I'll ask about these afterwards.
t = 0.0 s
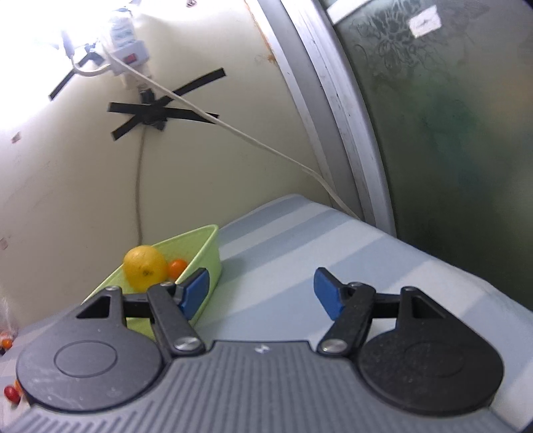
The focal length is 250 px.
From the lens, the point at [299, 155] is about 46.8 centimeters away.
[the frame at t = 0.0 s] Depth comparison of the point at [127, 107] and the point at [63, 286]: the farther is the point at [63, 286].
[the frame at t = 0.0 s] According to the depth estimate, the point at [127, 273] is 29.3 centimeters from the camera.
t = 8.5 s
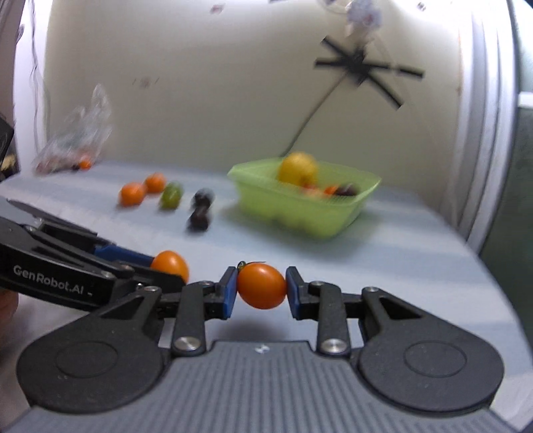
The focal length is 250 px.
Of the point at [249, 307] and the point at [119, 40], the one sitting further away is the point at [119, 40].
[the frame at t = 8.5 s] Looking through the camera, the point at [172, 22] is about 43.7 centimeters away.
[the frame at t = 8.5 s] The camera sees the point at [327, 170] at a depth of 40.0 centimeters.
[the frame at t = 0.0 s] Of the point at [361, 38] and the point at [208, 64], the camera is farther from the point at [208, 64].
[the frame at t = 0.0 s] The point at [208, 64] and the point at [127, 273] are 37.4 centimeters apart.
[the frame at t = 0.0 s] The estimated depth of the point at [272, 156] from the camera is 45.9 centimeters.
